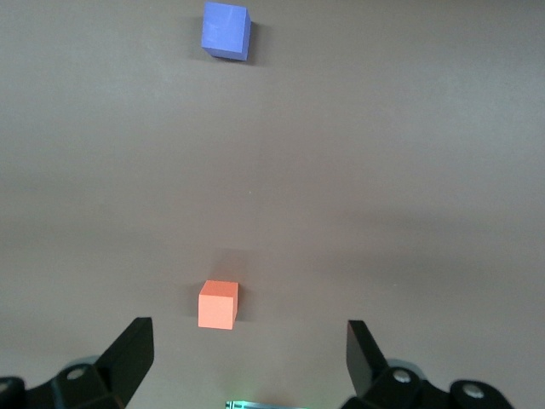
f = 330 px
Seen from the camera, of the blue block at (226, 21) and the orange block at (218, 297) the further one is the orange block.
The width across the orange block at (218, 297) works out to 6.8 centimeters.
